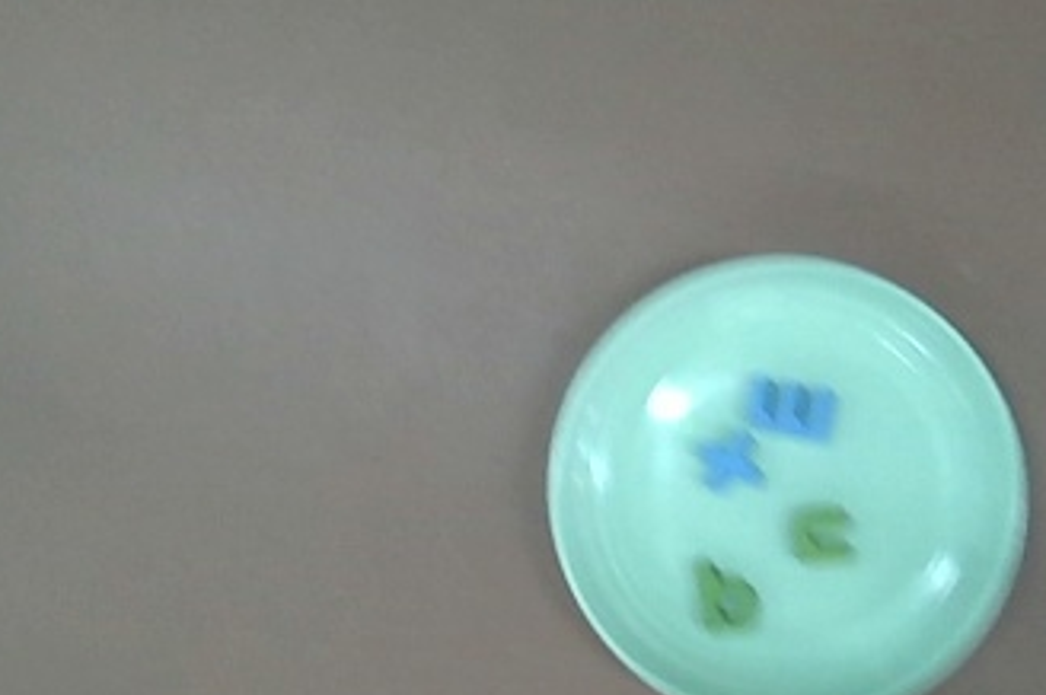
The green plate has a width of 8 inches.
